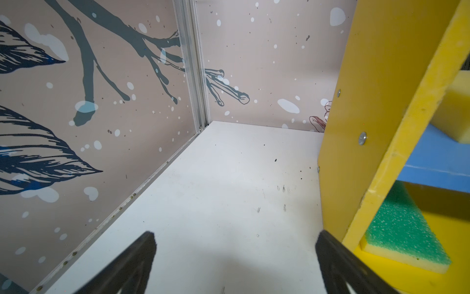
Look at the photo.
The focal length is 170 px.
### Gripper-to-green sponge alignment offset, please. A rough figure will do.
Correction is 18 cm to the right and 8 cm down.

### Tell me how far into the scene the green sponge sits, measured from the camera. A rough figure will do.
About 18 cm.

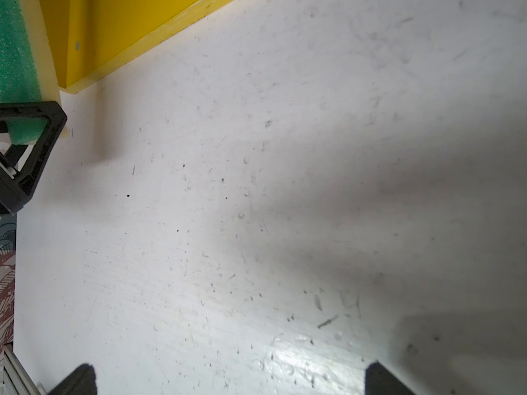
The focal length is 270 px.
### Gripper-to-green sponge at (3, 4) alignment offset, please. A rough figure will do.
Correction is 17 cm to the left and 13 cm up.

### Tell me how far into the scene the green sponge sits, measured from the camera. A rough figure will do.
About 20 cm.

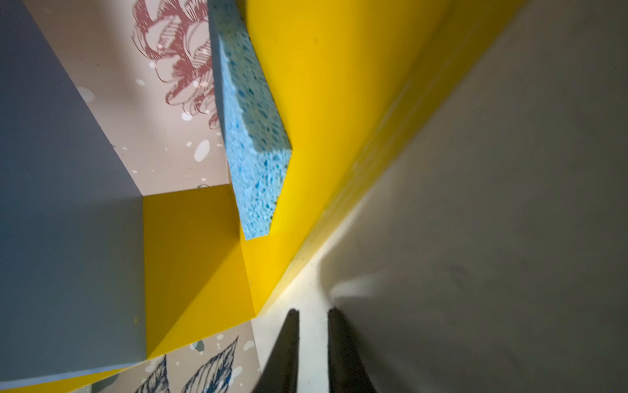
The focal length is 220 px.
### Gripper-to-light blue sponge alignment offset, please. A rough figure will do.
Correction is 2 cm to the left and 7 cm up.

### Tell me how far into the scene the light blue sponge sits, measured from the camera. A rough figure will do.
About 7 cm.

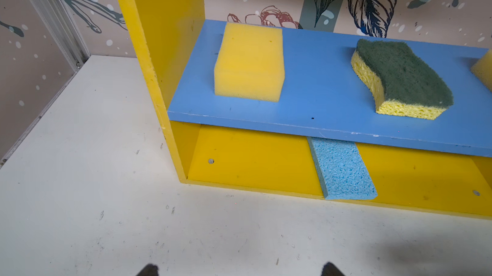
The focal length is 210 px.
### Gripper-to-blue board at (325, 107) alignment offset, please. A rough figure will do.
Correction is 9 cm to the right and 3 cm up.

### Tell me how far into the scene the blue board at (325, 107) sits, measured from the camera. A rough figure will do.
About 22 cm.

